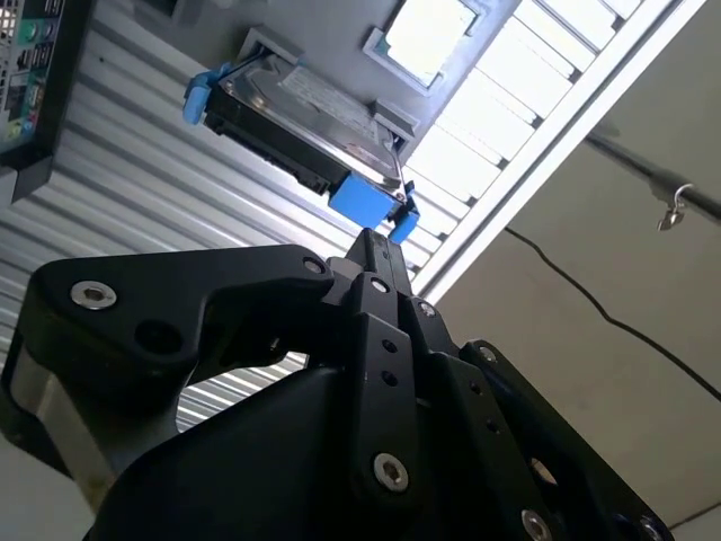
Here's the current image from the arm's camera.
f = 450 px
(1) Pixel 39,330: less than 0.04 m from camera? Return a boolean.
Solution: False
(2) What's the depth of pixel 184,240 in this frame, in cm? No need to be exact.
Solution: Roughly 40 cm.
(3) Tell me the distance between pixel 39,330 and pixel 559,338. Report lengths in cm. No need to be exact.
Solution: Roughly 160 cm.
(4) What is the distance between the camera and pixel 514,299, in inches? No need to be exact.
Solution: Roughly 55 in.
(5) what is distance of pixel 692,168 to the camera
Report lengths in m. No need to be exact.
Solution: Roughly 1.14 m.
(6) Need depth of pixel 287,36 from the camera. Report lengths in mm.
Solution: Roughly 306 mm.
